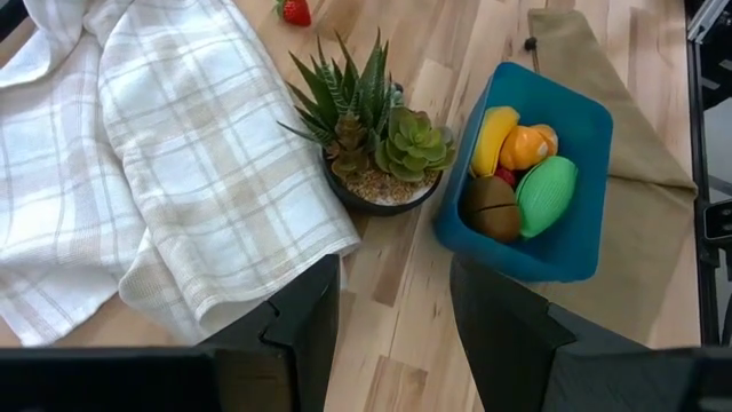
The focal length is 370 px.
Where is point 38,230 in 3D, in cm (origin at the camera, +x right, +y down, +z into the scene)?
(-24.1, 1.6, 26.7)

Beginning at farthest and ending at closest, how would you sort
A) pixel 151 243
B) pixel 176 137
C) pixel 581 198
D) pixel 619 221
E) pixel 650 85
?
pixel 650 85, pixel 619 221, pixel 581 198, pixel 176 137, pixel 151 243

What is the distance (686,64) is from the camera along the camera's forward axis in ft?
1.728

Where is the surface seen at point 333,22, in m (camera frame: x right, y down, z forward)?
(-0.039, -0.209, 0.413)

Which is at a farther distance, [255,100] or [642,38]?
[642,38]

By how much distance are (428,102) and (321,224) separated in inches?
7.80

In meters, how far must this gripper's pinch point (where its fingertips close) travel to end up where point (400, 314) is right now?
0.220

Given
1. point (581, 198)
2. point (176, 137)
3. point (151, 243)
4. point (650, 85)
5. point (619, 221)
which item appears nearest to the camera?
point (151, 243)

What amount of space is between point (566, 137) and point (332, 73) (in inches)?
10.51

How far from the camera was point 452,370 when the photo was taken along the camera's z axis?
0.308 meters

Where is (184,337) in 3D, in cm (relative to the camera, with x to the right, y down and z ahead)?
(-12.4, 8.6, 24.8)

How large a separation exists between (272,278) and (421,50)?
307 millimetres

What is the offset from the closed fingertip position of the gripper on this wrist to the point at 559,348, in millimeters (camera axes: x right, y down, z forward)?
(20, 3, -52)

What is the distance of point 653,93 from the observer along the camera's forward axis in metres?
0.490

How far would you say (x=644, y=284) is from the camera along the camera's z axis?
1.243 feet

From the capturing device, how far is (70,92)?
12.10 inches

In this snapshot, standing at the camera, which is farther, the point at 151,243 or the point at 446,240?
the point at 446,240

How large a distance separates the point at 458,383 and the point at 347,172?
196mm

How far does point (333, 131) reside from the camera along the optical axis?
0.929 feet

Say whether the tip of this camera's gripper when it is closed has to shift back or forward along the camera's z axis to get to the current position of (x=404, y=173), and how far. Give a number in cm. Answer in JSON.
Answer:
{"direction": "forward", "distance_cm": 17.6}

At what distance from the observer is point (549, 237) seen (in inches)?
14.07

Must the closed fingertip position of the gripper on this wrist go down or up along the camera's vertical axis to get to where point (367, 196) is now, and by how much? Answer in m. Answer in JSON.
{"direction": "up", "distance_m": 0.029}

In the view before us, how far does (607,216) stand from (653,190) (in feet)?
0.254

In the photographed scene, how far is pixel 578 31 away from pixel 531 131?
21.4 cm

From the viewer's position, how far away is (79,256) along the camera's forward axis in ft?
0.848

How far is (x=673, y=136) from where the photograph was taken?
18.44 inches

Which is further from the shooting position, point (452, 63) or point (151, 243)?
point (452, 63)
